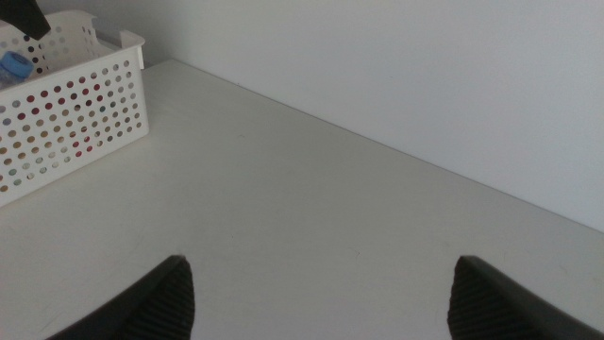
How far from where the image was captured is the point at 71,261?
1.491 ft

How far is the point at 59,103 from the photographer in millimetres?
500

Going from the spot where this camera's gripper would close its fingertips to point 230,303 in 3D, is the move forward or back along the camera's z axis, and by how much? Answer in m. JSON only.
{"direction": "forward", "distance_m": 0.301}

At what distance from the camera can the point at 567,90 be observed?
46.1 centimetres

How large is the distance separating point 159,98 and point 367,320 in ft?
1.709

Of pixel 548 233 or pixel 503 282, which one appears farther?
pixel 548 233

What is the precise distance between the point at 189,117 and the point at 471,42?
1.404ft

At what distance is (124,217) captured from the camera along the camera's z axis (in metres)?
0.507

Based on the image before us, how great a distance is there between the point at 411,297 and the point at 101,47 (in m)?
0.535

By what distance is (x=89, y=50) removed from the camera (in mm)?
665

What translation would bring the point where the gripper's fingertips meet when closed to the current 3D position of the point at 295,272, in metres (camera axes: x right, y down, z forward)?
(-0.007, 0.074, 0.333)

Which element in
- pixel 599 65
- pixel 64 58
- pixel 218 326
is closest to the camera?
pixel 218 326

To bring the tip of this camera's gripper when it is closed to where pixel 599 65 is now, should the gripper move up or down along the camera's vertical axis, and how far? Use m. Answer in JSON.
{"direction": "up", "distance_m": 0.140}

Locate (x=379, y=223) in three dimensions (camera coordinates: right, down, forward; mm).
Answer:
(102, 62, 515)

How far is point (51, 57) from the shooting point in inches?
25.03

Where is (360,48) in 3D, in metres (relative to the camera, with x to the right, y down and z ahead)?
(0.089, -0.168, 0.581)

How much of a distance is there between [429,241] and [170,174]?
34.3cm

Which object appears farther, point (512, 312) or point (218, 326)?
point (218, 326)

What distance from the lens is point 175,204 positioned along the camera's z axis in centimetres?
52.8

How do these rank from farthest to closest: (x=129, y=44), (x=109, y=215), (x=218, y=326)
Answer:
(x=129, y=44) → (x=109, y=215) → (x=218, y=326)

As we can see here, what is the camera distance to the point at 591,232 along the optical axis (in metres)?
0.512

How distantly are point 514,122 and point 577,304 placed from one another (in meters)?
0.211

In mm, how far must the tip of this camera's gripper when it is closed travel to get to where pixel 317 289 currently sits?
330

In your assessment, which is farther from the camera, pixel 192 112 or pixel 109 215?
pixel 192 112

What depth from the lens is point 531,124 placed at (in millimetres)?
503

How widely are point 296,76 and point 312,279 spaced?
1.139ft

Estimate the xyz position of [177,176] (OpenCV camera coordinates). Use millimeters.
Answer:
(-158, 5, 572)
